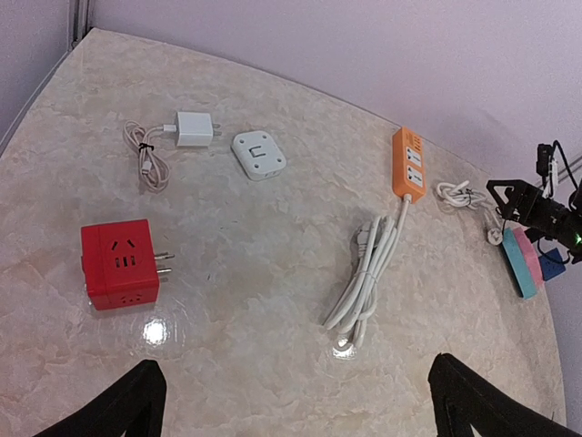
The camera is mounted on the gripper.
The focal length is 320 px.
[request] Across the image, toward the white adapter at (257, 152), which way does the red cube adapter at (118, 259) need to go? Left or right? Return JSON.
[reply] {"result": "right"}
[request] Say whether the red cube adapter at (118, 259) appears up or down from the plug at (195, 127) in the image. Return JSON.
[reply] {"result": "down"}
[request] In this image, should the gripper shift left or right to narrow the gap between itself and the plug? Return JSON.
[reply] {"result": "left"}
